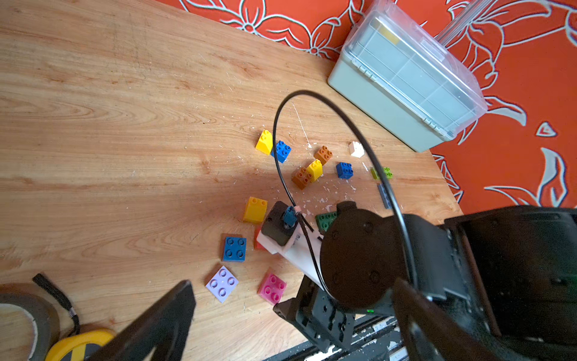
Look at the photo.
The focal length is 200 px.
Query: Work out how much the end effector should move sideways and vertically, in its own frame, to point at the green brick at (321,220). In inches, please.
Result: To line the gripper up with the green brick at (321,220) in its own frame, it should move 2.4 inches right and 6.8 inches down.
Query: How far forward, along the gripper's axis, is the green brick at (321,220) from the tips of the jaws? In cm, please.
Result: Roughly 26.2 centimetres ahead of the tips.
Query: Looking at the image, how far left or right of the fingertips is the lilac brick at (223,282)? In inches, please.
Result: Best guess: 3.7 inches left.
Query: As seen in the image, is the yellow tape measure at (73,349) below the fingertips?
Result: Yes.
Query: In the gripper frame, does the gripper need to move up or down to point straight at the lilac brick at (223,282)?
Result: In the tool frame, pointing straight at the lilac brick at (223,282) requires the gripper to move down.
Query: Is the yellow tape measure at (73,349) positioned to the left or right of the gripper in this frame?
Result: Left, that's it.
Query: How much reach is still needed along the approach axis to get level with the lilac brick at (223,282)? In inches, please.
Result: About 4.9 inches along the axis.
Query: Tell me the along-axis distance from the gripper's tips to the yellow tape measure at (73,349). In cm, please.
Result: The yellow tape measure at (73,349) is 4.4 centimetres ahead.
